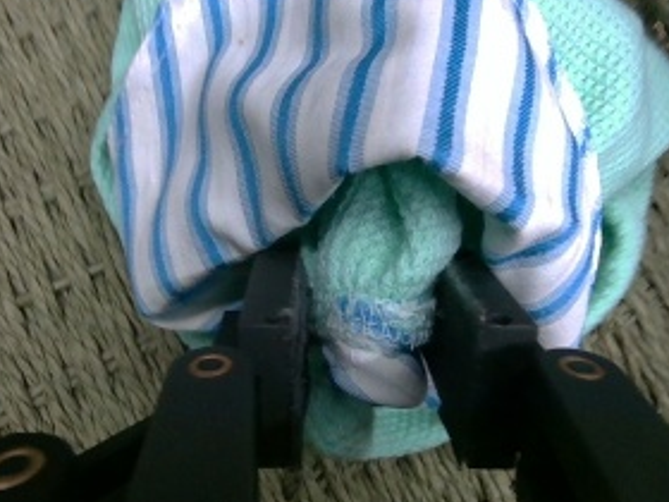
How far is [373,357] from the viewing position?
0.09 metres

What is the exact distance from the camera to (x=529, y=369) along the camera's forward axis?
74 mm

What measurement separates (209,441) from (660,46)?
17.4 cm

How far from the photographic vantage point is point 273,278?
8.3cm

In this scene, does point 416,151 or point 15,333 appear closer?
point 416,151

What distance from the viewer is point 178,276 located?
92 millimetres

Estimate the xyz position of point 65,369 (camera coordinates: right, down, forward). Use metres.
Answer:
(-0.072, 0.032, 0.136)

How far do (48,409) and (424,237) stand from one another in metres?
0.11

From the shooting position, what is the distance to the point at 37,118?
0.15 m

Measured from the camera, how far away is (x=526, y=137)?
0.249 feet

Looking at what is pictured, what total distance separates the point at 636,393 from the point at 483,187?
0.107 feet

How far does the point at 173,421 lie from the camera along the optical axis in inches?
2.30

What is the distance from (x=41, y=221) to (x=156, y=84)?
0.243 feet

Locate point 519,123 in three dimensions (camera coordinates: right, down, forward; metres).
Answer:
(0.027, -0.018, 0.075)

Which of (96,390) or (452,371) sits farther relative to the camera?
(96,390)

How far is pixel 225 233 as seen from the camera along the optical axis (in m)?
0.09

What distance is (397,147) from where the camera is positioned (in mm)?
71

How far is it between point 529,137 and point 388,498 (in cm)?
10.3

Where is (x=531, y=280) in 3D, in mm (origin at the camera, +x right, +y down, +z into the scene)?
(32, 5, 84)

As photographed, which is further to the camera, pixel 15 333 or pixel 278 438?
pixel 15 333
